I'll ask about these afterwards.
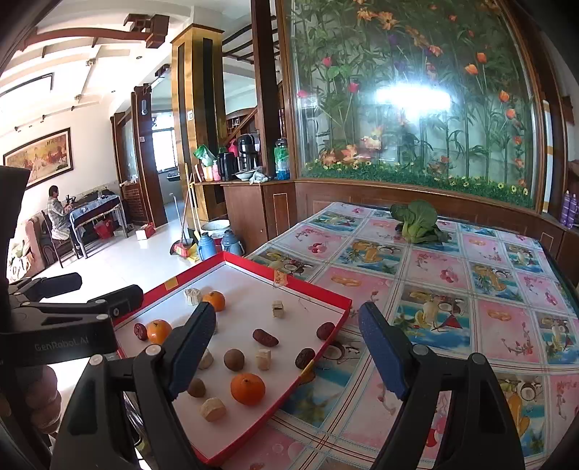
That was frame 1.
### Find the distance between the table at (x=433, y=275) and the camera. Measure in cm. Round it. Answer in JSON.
{"value_cm": 35}

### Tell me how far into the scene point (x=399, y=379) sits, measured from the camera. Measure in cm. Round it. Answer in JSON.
{"value_cm": 6}

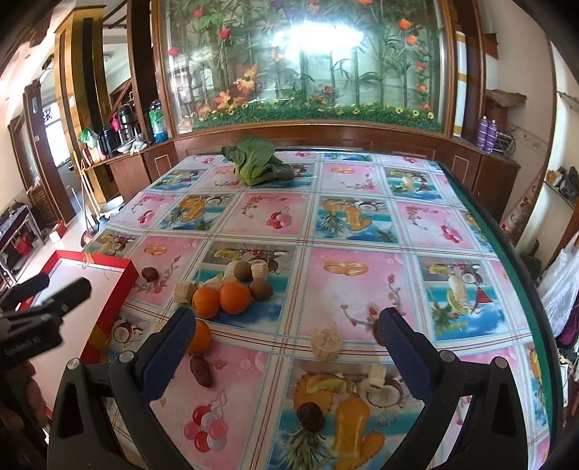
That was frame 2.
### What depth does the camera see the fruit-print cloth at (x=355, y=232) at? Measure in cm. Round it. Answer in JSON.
{"value_cm": 31}

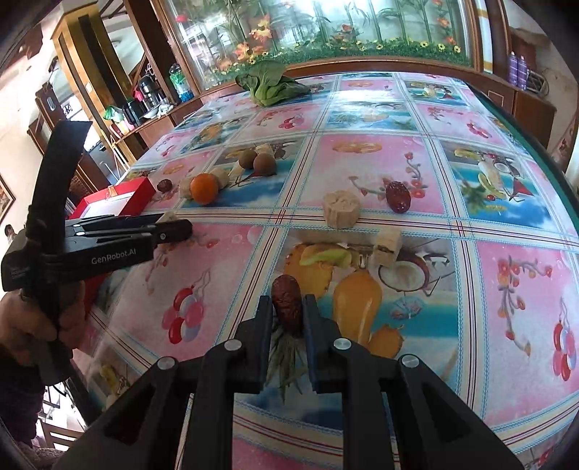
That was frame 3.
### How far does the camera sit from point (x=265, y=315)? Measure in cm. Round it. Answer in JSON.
{"value_cm": 10}

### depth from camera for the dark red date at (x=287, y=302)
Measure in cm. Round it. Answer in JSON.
{"value_cm": 12}

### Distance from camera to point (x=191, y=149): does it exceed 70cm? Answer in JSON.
{"value": false}

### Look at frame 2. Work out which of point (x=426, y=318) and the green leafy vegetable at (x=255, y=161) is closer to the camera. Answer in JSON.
{"value": "point (x=426, y=318)"}

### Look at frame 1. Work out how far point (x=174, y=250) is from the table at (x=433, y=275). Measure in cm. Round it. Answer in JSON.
{"value_cm": 237}

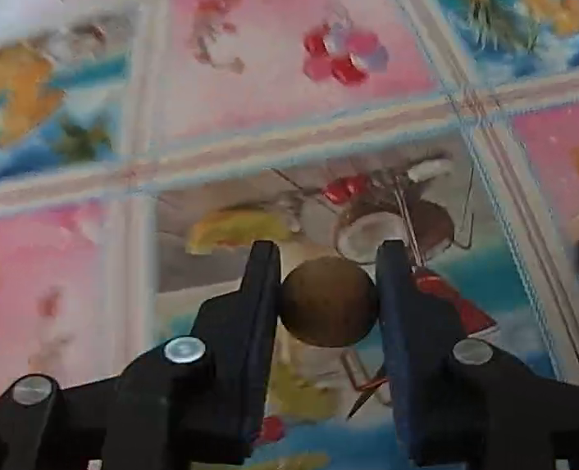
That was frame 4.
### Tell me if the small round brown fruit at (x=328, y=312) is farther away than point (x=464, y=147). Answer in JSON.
{"value": false}

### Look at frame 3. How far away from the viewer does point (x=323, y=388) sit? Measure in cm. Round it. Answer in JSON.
{"value_cm": 6}

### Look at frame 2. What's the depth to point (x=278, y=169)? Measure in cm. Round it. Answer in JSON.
{"value_cm": 42}

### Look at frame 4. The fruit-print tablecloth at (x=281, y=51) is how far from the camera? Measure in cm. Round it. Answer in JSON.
{"value_cm": 23}

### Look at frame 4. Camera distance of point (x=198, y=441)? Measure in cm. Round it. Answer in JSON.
{"value_cm": 7}

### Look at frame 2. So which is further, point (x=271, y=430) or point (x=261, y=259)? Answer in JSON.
{"value": "point (x=261, y=259)"}

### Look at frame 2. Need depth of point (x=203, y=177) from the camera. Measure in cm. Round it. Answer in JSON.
{"value_cm": 51}

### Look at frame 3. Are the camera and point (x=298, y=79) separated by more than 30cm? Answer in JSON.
{"value": true}

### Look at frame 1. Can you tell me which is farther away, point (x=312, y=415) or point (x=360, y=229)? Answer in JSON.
{"value": "point (x=360, y=229)"}

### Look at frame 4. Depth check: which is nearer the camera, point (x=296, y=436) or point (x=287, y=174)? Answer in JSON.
{"value": "point (x=296, y=436)"}

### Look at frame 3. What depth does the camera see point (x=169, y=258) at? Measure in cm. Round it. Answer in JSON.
{"value_cm": 19}

